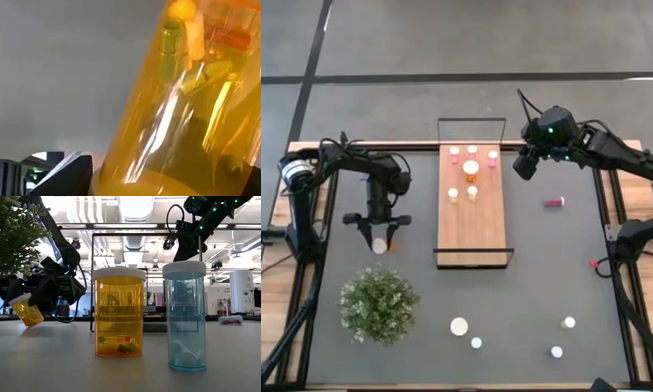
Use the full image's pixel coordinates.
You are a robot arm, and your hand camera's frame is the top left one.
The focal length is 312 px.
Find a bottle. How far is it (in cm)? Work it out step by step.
Position in the image: (197, 117)
Edge pixels: (128, 102), (258, 153)
Size in the image = √((258 − 128)² + (153 − 102)²) = 140 px
True size ≈ 3.7 cm
Depth = focal length × true size / size in the image = 312 × 3.7 / 140 = 8.2 cm
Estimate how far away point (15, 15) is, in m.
0.10
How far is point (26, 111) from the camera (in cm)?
21.5
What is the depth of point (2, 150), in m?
0.38
